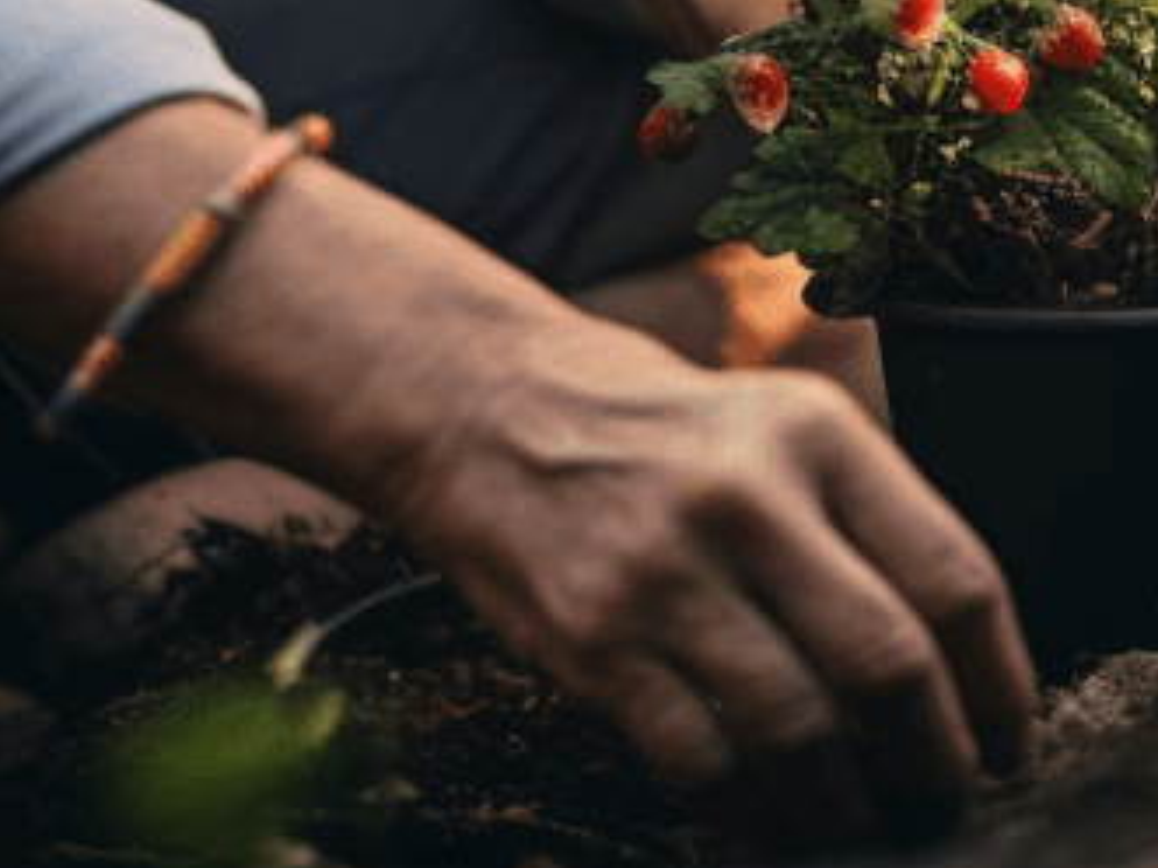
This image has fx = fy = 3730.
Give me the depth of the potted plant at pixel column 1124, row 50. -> about 39.5 inches
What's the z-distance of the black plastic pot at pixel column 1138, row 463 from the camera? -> about 38.1 inches
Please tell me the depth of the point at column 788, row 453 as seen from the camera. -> about 32.8 inches
